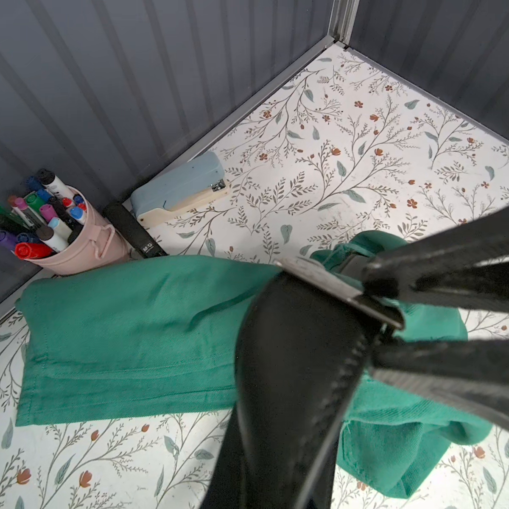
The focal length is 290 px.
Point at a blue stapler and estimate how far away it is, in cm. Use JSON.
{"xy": [178, 187], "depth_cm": 41.6}
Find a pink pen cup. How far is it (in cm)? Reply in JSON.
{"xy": [70, 247], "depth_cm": 31.8}
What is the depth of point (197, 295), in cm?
38.3
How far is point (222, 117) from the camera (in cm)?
55.2
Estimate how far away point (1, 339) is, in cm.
39.2
